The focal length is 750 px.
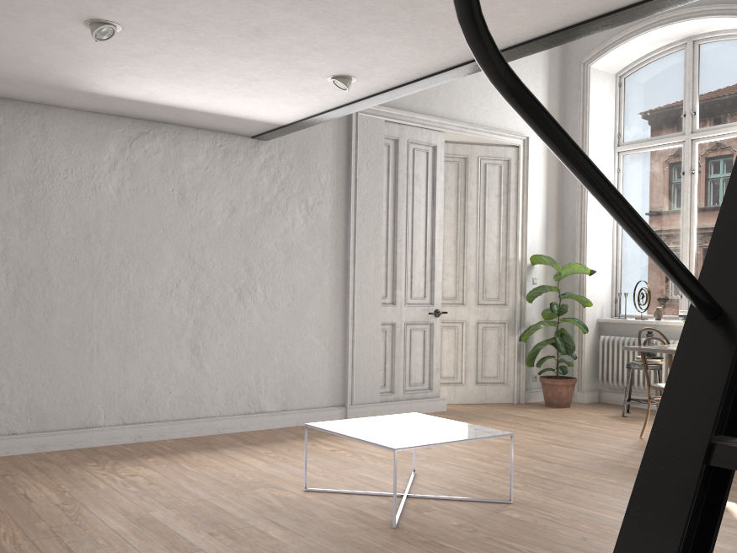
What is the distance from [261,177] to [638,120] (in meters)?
4.56

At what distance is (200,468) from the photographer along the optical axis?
4.84m

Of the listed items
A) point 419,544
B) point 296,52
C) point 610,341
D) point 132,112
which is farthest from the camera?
point 610,341

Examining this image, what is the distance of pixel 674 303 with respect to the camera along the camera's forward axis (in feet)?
26.4

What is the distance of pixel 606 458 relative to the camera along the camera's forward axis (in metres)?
5.42

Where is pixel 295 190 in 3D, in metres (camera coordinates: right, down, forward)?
(-0.64, -0.74, 6.53)

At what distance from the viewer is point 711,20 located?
739cm

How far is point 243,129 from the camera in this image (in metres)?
5.99

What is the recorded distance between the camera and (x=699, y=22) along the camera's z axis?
24.6ft

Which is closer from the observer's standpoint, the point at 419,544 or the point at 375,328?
the point at 419,544

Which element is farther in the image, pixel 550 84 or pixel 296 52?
pixel 550 84

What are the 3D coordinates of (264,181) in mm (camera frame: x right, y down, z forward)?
(-886, -803, 6349)

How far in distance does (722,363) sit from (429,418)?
374 centimetres

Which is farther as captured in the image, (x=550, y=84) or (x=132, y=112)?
(x=550, y=84)

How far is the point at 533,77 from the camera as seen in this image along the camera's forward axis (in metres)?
8.39

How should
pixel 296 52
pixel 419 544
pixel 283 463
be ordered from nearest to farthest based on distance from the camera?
pixel 419 544 < pixel 296 52 < pixel 283 463

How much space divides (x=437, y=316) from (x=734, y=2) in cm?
404

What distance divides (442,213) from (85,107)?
11.8ft

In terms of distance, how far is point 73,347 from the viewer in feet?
17.7

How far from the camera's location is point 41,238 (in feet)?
17.3

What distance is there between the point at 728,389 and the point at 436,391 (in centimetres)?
661

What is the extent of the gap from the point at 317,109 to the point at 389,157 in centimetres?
196

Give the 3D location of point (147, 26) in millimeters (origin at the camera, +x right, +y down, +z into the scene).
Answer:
(-1094, -1237, 3724)
